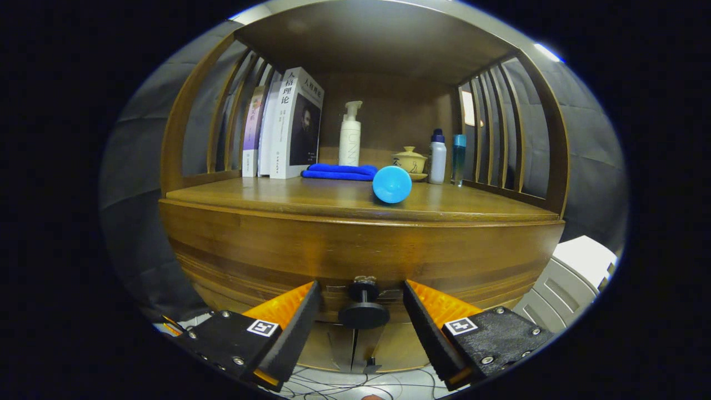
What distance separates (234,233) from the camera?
12.7 centimetres

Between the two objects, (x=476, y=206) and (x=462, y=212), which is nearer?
(x=462, y=212)

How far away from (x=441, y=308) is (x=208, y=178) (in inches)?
13.78

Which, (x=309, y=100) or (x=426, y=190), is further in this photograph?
(x=309, y=100)

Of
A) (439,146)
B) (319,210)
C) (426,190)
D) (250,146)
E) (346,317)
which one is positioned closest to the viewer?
(346,317)

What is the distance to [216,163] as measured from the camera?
0.236m

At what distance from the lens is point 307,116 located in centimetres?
33.1

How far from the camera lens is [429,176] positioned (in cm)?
37.0

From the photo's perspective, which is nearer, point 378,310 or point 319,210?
point 378,310

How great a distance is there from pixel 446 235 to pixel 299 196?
12.9cm

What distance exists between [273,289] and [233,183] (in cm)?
19.8

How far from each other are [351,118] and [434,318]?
1.316 feet

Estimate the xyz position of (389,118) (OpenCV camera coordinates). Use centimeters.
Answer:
(7.9, -27.6, 43.1)

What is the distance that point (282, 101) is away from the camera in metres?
0.256

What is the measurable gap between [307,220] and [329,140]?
38.3 centimetres

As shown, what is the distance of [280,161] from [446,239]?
284mm

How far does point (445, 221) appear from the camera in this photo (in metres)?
0.128

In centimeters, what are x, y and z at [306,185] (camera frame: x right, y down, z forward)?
(-6.9, -3.2, 22.6)

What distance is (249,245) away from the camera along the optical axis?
0.129 meters

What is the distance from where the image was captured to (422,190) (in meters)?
0.249

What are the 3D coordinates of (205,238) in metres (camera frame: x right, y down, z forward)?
(-0.152, 0.035, 0.128)

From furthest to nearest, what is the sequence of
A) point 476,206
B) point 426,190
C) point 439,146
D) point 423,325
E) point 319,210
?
point 439,146
point 426,190
point 476,206
point 319,210
point 423,325

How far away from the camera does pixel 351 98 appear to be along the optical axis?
0.415 meters
